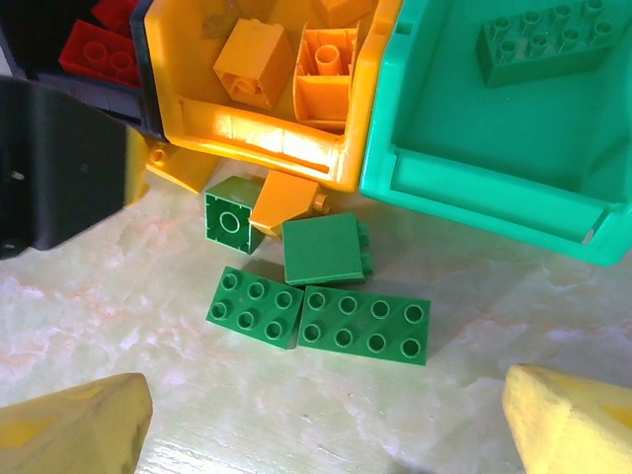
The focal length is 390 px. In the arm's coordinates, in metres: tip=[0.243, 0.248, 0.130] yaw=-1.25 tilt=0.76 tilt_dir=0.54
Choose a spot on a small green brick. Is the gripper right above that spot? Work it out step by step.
Small green brick: pixel (356, 323)
Going straight down, the gripper lands at: (371, 372)
Offset right in the picture ≈ -0.004 m
Offset up in the picture ≈ 0.023 m
Picture right, in the arm's axes = (cos(yaw), sin(yaw)) = (cos(-1.25), sin(-1.25)) = (0.315, -0.949)
Picture up, in the arm's axes = (-sin(yaw), cos(yaw)) = (0.949, 0.315)
Move = offset right * picture right + offset up * picture up = -0.004 * (0.315, -0.949) + 0.023 * (0.949, 0.315) = (0.021, 0.011) m
Target = tip + move = (0.243, 0.248) + (0.021, 0.011) = (0.264, 0.259) m
Distance to move = sqrt(0.021^2 + 0.011^2) = 0.024 m
Lined up (within 0.02 m)? 0.024 >= 0.02, so no
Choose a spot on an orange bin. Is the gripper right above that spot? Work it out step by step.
Orange bin: pixel (255, 128)
Going straight down, the gripper lands at: (371, 372)
Offset right in the picture ≈ -0.049 m
Offset up in the picture ≈ 0.124 m
Picture right, in the arm's axes = (cos(yaw), sin(yaw)) = (cos(-1.25), sin(-1.25)) = (0.315, -0.949)
Picture up, in the arm's axes = (-sin(yaw), cos(yaw)) = (0.949, 0.315)
Move = offset right * picture right + offset up * picture up = -0.049 * (0.315, -0.949) + 0.124 * (0.949, 0.315) = (0.102, 0.086) m
Target = tip + move = (0.243, 0.248) + (0.102, 0.086) = (0.345, 0.334) m
Distance to move = sqrt(0.102^2 + 0.086^2) = 0.133 m
Lined up (within 0.02 m)? 0.133 >= 0.02, so no
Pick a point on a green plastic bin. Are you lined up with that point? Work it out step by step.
Green plastic bin: pixel (501, 135)
Going straight down, the gripper lands at: (371, 372)
Offset right in the picture ≈ 0.082 m
Offset up in the picture ≈ 0.128 m
Picture right, in the arm's axes = (cos(yaw), sin(yaw)) = (cos(-1.25), sin(-1.25)) = (0.315, -0.949)
Picture up, in the arm's axes = (-sin(yaw), cos(yaw)) = (0.949, 0.315)
Move = offset right * picture right + offset up * picture up = 0.082 * (0.315, -0.949) + 0.128 * (0.949, 0.315) = (0.147, -0.037) m
Target = tip + move = (0.243, 0.248) + (0.147, -0.037) = (0.390, 0.211) m
Distance to move = sqrt(0.147^2 + (-0.037)^2) = 0.152 m
Lined up (within 0.02 m)? 0.152 >= 0.02, so no
